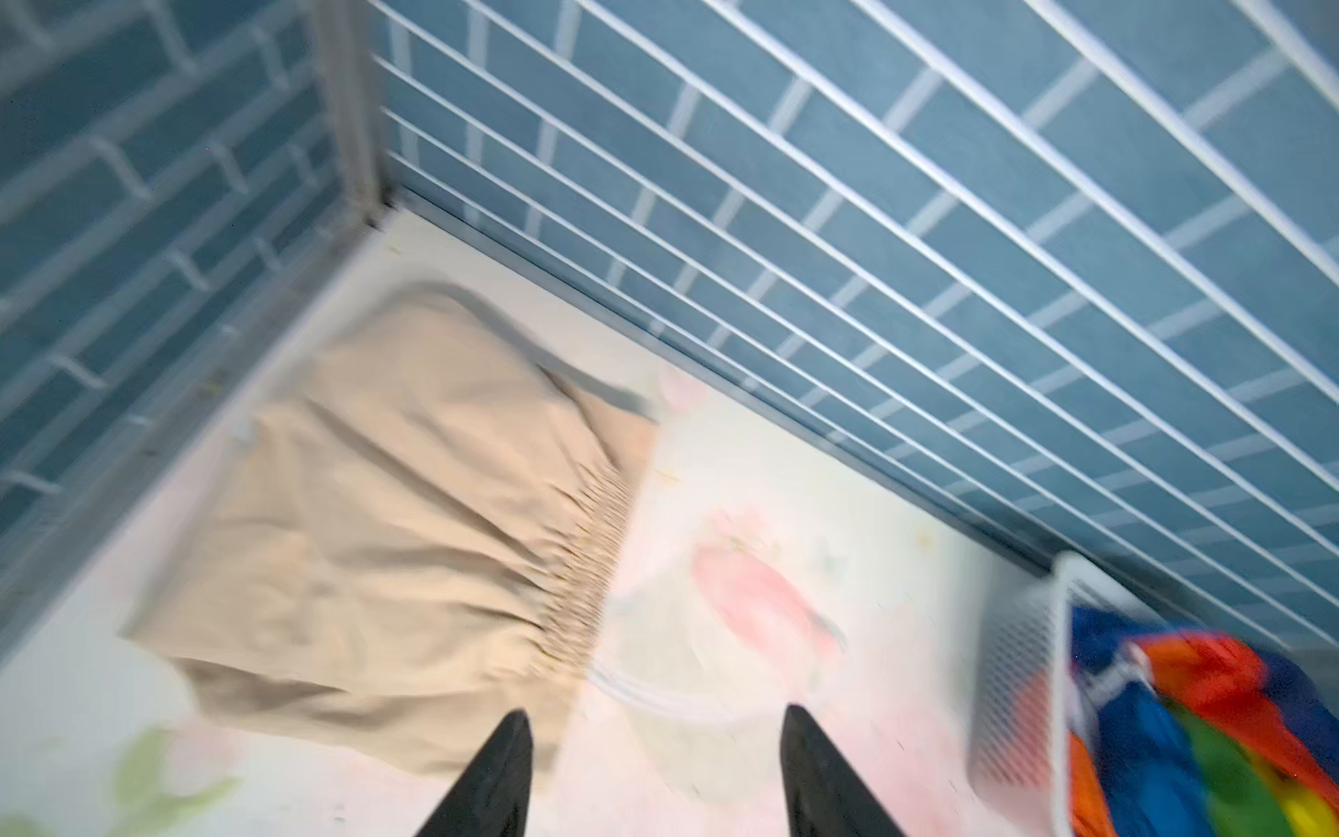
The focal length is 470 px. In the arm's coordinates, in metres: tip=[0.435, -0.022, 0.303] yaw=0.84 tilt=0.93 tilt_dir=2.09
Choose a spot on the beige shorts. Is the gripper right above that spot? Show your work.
Beige shorts: pixel (404, 522)
Going straight down, the gripper lands at: (490, 682)
Error right in the picture ~ -0.075 m
Error up in the picture ~ 0.106 m
Picture right, in the arm's axes = (cos(yaw), sin(yaw)) = (cos(0.84), sin(0.84)) = (0.667, 0.745)
Picture up, in the arm's axes = (-sin(yaw), cos(yaw)) = (-0.745, 0.667)
Move = error right * picture right + error up * picture up = -0.075 * (0.667, 0.745) + 0.106 * (-0.745, 0.667) = (-0.129, 0.015) m
Goal = tip + move = (0.435, -0.022) + (-0.129, 0.015) = (0.306, -0.007) m
Length of the move = sqrt((-0.129)**2 + 0.015**2) = 0.130 m
Lined up (within 0.02 m)? 0.130 >= 0.02, so no
